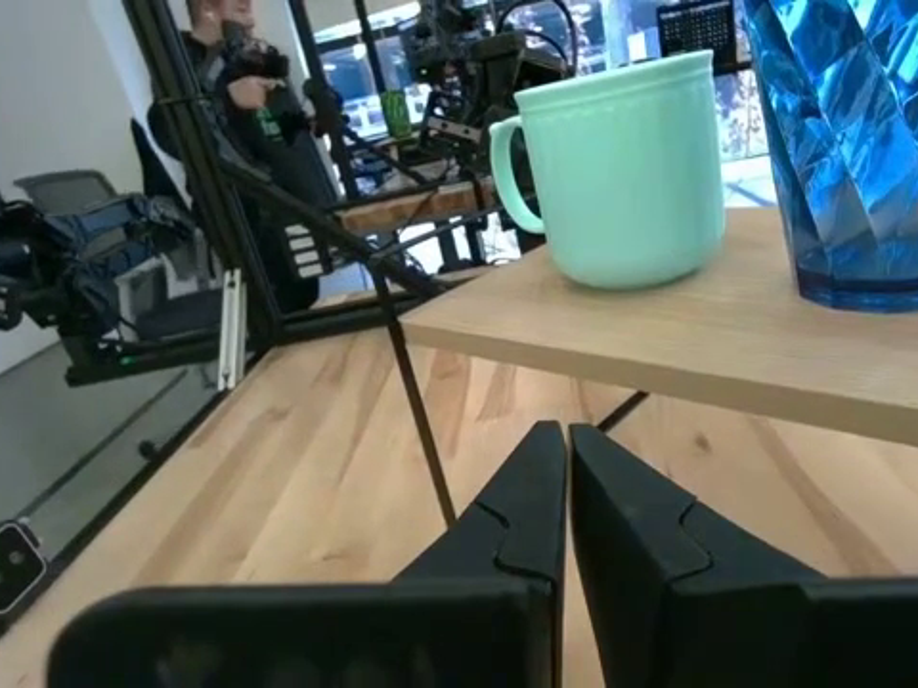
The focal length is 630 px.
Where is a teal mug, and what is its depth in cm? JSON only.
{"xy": [618, 125], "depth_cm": 23.3}
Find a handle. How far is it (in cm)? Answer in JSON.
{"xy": [503, 130], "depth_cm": 31.5}
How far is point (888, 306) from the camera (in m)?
0.206
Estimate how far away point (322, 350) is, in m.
0.744
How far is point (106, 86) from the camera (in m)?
3.470
